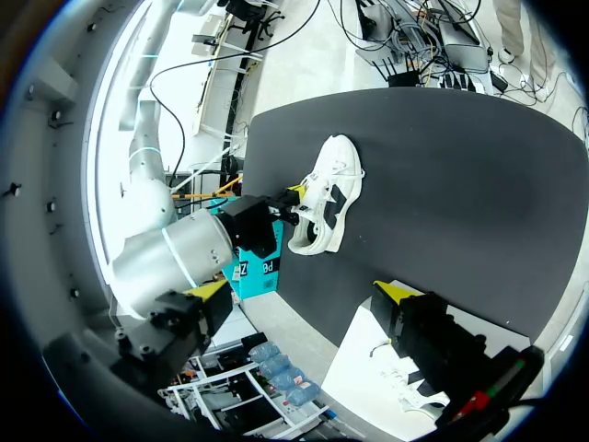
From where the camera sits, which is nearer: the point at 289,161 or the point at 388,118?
the point at 388,118

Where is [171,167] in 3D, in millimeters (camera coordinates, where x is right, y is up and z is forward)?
(-2043, 785, 2550)

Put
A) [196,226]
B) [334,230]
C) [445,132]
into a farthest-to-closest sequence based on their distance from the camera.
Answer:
[334,230]
[445,132]
[196,226]

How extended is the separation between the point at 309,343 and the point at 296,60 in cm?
319.4

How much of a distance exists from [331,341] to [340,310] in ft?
0.439

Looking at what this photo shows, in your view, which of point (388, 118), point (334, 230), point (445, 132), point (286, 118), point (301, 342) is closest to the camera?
point (445, 132)

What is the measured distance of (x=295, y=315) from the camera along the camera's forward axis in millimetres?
1951

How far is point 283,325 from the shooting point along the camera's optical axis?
7.083 feet

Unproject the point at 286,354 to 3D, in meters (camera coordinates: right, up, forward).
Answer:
(-0.173, -1.910, 2.190)

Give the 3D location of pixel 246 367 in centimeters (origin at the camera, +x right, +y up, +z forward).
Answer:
(-75.5, -216.1, 205.9)

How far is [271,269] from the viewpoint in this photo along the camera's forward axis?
2.212 ft

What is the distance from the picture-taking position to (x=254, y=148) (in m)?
0.807

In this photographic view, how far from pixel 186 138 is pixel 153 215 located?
10.236ft

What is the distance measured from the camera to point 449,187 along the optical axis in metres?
0.265

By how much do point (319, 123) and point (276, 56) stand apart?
2.508 m

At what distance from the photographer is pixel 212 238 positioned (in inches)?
9.34

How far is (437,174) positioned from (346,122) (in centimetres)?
25.5

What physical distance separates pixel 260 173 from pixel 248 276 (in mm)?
405

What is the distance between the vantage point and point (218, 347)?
2288 mm

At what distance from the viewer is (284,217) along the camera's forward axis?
31.9 centimetres

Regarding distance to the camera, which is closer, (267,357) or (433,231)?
(433,231)

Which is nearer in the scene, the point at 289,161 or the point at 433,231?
the point at 433,231

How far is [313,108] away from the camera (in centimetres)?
51.2
